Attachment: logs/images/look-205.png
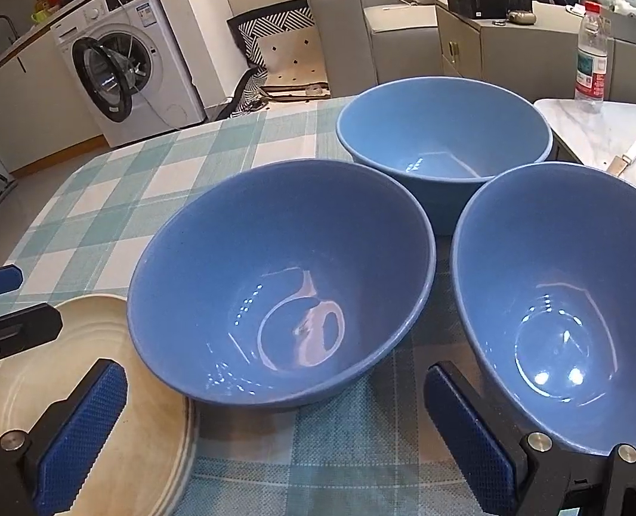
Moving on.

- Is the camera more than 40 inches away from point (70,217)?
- no
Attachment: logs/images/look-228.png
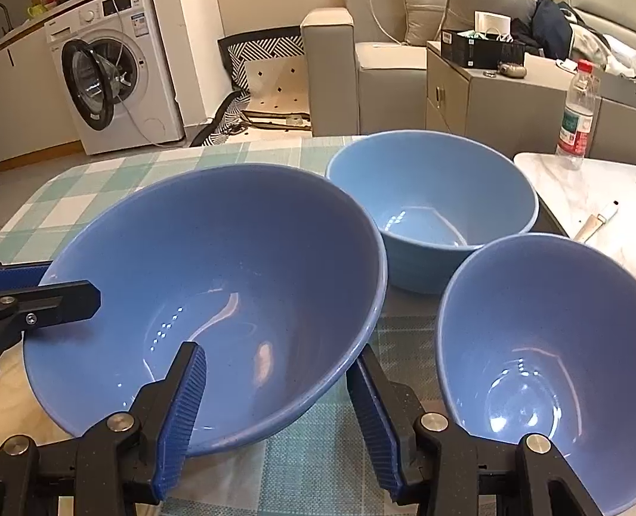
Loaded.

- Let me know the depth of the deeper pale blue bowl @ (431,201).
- 13.2 inches
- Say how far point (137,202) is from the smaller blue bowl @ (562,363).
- 11.6 inches
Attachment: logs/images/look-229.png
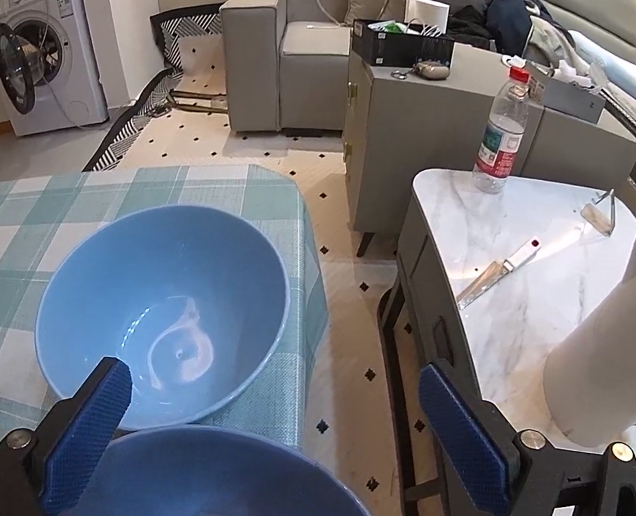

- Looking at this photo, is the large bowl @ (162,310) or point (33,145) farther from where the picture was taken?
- point (33,145)
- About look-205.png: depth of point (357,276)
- 9.5 inches
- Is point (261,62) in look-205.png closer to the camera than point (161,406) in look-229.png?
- no
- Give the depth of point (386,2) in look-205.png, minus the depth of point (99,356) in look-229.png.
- 49.7 inches
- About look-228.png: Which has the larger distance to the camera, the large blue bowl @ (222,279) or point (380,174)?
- point (380,174)
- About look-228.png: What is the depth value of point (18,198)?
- 58.8 inches
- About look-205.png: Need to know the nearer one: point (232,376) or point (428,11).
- point (232,376)
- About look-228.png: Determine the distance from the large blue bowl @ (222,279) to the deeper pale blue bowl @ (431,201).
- 8.4 inches
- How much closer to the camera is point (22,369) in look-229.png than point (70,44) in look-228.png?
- 35.2 inches
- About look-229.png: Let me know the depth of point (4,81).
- 43.4 inches
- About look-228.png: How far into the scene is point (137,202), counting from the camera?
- 7.7 inches
